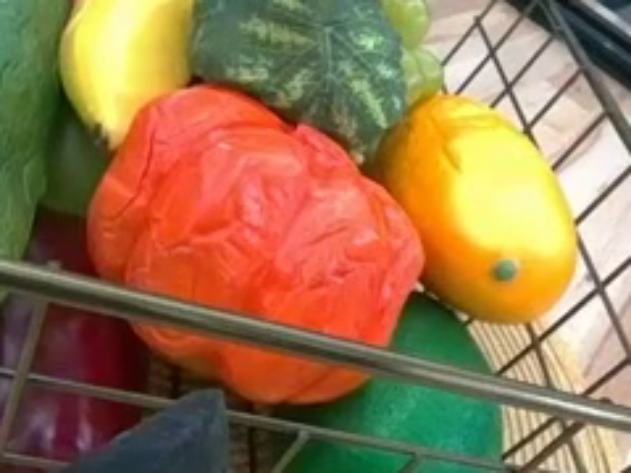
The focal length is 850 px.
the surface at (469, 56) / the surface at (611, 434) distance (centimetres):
33
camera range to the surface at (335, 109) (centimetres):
21
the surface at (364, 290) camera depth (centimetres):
19
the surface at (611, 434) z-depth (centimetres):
34
